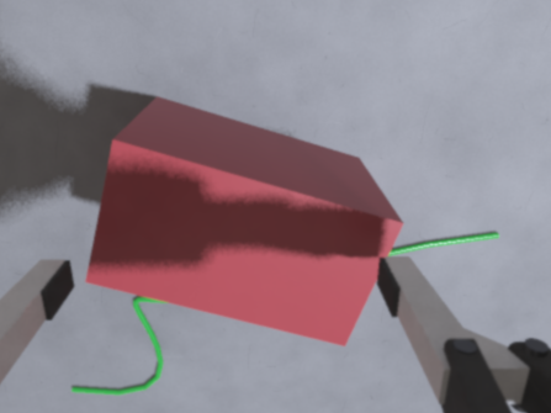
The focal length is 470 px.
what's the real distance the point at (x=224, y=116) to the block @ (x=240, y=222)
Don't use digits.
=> Seven centimetres.
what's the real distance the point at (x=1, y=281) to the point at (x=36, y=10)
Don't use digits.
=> Fourteen centimetres.
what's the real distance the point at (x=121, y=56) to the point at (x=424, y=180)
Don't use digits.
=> Fifteen centimetres.
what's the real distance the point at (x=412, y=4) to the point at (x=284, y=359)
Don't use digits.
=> Nineteen centimetres.
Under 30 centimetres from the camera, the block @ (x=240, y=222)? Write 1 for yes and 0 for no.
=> 1
